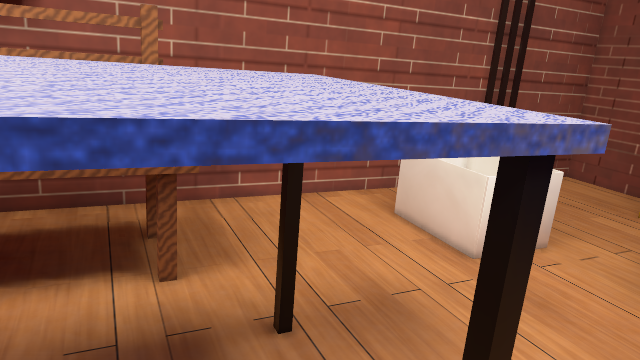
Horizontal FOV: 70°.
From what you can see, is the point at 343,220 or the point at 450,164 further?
the point at 343,220

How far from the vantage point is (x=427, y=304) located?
159.9cm

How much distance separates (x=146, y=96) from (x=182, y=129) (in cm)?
14.1

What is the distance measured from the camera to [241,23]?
2.34 meters

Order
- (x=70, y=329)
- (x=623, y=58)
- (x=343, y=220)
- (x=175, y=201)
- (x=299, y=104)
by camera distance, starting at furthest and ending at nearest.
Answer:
(x=623, y=58), (x=343, y=220), (x=175, y=201), (x=70, y=329), (x=299, y=104)

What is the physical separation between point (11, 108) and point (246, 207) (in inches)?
84.20

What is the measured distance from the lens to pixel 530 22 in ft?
10.29

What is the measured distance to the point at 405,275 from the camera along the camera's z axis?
1803mm

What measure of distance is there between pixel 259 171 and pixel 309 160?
2.25 metres

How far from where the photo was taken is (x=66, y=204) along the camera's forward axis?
221.4cm

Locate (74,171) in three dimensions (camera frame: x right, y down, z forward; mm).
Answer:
(-739, -26, 1370)

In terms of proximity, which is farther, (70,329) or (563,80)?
(563,80)

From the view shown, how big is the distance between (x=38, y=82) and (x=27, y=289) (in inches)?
50.55

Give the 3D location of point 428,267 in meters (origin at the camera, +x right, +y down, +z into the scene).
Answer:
(0.451, 0.364, 1.891)

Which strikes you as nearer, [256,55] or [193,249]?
[193,249]

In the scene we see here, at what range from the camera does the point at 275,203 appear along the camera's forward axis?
253.5cm

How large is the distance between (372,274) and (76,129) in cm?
158.7

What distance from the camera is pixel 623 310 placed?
1.67 meters

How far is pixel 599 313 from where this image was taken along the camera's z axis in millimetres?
1633

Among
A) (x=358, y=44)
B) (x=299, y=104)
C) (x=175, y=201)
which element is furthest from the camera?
(x=358, y=44)

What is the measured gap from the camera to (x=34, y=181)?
2.13m

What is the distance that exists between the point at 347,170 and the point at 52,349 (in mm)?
1932

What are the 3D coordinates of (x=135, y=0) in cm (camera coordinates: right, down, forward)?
(-85.4, -83.0, 210.4)
